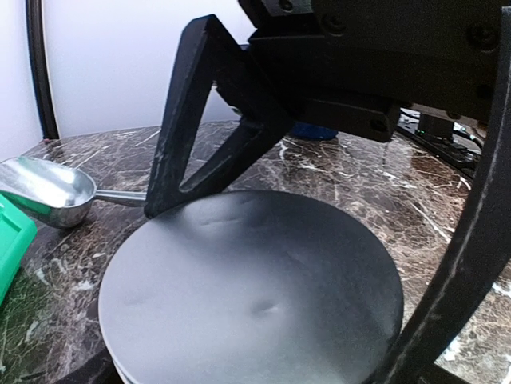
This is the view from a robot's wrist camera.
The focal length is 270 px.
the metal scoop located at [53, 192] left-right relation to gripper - Left
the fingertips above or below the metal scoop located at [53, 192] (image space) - Below
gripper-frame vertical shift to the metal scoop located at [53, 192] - Up: 1.0 cm
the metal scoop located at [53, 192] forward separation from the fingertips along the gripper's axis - 11.0 cm
